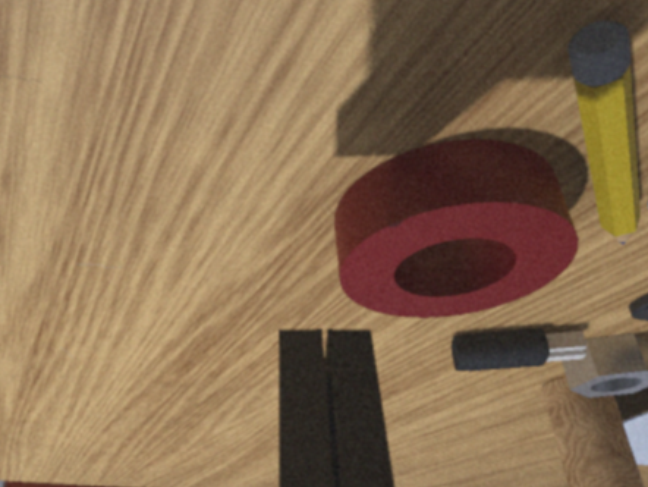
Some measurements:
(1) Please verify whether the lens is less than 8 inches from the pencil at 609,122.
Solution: Yes
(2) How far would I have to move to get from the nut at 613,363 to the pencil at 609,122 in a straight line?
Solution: 6.2 inches
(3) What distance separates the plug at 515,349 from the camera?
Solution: 9.3 inches
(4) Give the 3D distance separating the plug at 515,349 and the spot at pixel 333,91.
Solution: 6.1 inches
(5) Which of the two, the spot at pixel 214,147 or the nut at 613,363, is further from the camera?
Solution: The nut at 613,363
